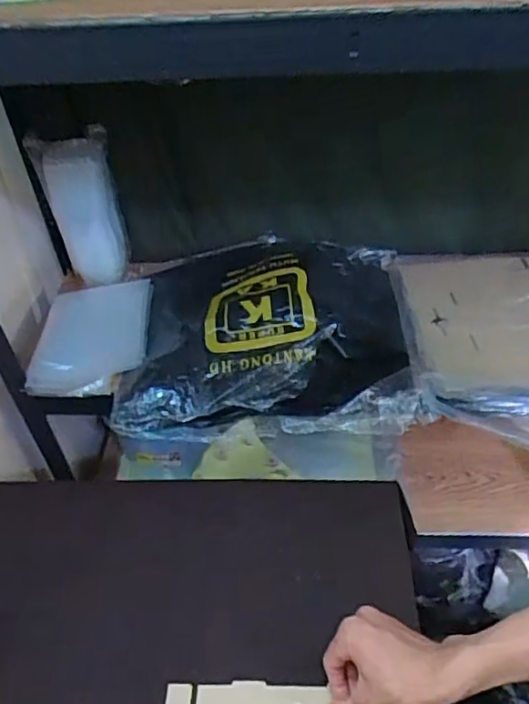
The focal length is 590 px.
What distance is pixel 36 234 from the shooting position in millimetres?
952

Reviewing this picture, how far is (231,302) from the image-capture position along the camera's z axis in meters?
0.846

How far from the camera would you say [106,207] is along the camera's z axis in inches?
34.87

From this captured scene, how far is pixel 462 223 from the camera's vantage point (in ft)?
3.045

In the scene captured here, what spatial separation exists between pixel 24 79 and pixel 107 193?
1.143 feet

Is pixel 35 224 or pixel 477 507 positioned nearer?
pixel 35 224

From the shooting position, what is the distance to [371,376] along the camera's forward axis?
79.3cm

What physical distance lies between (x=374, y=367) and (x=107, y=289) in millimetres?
434

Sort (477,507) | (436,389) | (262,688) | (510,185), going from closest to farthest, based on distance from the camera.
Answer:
(262,688)
(436,389)
(510,185)
(477,507)

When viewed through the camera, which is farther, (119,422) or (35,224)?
(35,224)

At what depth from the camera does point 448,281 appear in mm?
896

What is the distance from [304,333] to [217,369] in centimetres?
12.6

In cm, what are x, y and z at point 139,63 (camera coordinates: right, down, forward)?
(-10.7, -24.8, 50.9)

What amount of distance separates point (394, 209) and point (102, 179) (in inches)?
17.62

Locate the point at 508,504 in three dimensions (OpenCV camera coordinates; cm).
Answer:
(43.5, 27.2, 105.6)

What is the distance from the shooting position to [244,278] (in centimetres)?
88.0

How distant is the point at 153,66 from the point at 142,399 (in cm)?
39.9

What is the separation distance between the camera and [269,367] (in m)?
0.774

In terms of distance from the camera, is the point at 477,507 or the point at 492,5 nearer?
the point at 492,5

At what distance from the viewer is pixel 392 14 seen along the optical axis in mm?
467

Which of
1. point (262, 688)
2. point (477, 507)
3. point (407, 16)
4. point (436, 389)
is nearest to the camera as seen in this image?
point (407, 16)

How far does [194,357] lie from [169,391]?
60mm

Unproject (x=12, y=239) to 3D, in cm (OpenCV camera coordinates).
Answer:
(-39.4, -17.6, 93.4)
